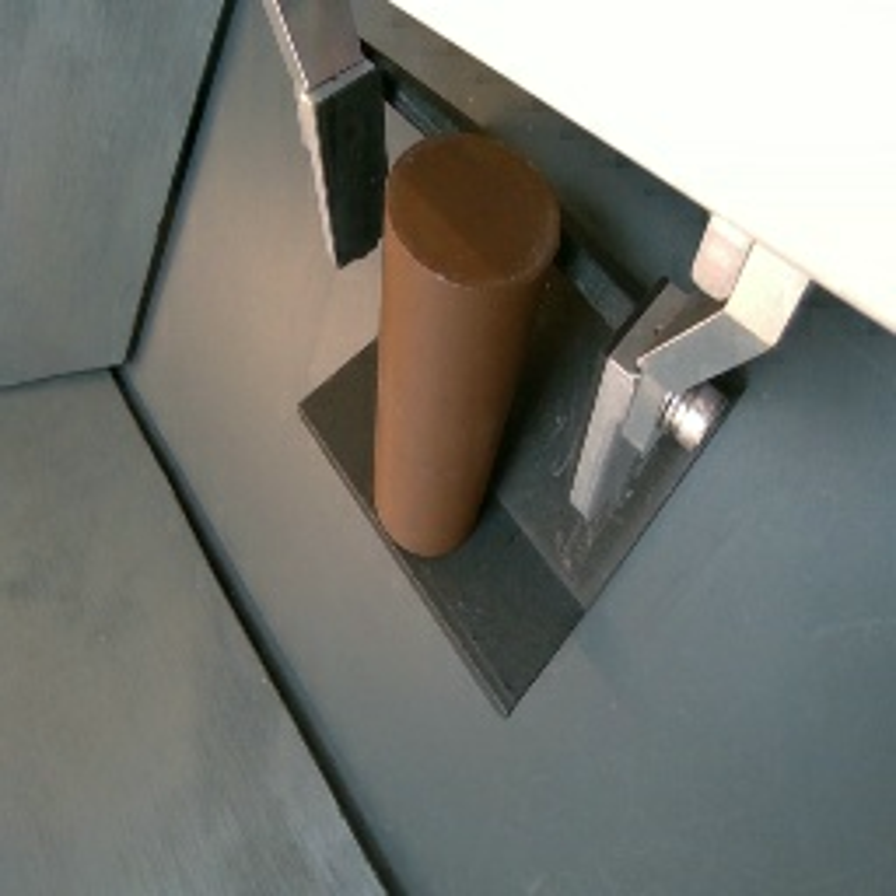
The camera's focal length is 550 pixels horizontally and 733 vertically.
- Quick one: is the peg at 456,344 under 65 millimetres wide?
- yes
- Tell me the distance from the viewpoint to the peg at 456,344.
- Somewhere near 4.9 inches.
